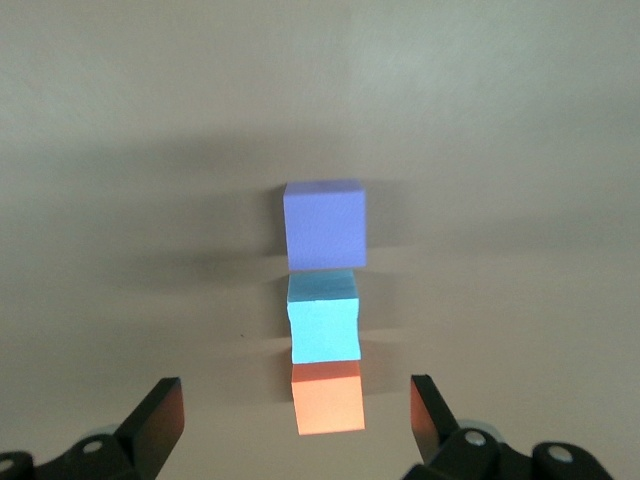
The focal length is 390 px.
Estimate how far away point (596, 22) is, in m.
0.300
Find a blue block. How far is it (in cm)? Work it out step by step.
Position in the image: (323, 302)
Edge pixels: (289, 318), (357, 314)
Size in pixels = √((357 − 289)² + (318 − 314)²) = 68 px
Physical size ≈ 5.6 cm
Depth = focal length × physical size ÷ size in pixels = 390 × 5.6 ÷ 68 = 32.1 cm
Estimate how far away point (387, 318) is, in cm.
38.8
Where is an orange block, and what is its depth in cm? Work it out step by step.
Position in the image: (327, 389)
Edge pixels: (294, 400), (362, 395)
Size in pixels = √((362 − 294)² + (400 − 395)²) = 68 px
Physical size ≈ 6.2 cm
Depth = focal length × physical size ÷ size in pixels = 390 × 6.2 ÷ 68 = 35.6 cm
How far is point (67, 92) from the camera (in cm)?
31.3
